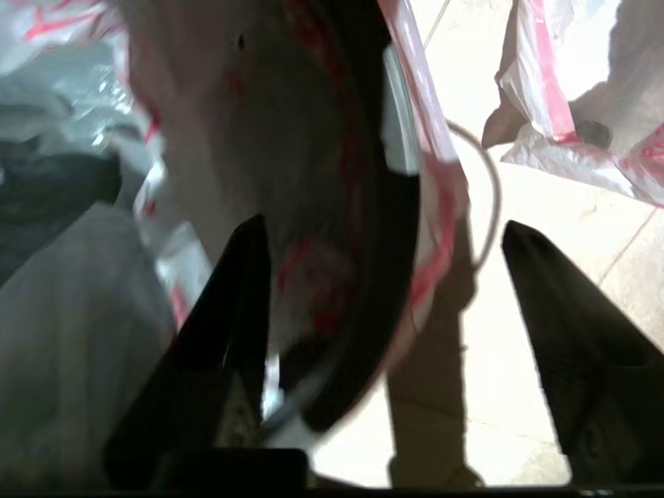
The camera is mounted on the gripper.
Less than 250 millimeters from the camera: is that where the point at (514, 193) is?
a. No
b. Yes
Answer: a. No
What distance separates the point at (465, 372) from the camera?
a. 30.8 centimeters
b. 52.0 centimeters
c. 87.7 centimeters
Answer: b. 52.0 centimeters
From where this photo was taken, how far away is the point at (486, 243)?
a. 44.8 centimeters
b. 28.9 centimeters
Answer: a. 44.8 centimeters
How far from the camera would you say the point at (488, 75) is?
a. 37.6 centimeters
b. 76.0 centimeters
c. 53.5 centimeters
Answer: a. 37.6 centimeters
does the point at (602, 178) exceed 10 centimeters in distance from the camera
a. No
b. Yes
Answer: b. Yes
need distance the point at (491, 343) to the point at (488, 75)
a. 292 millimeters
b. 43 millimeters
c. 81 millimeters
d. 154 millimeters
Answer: a. 292 millimeters
